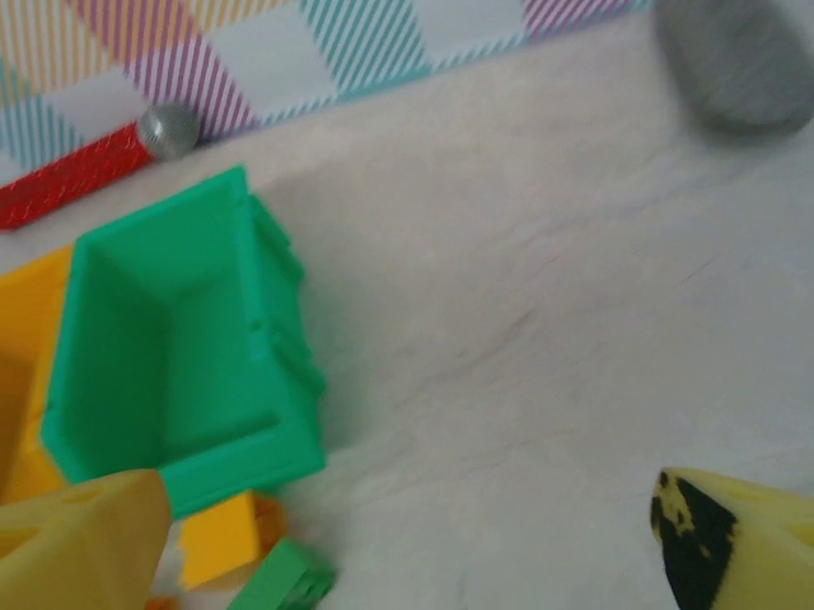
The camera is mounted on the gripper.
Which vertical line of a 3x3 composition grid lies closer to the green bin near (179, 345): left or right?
Left.

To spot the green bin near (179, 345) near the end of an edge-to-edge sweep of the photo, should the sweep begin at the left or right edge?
Right.

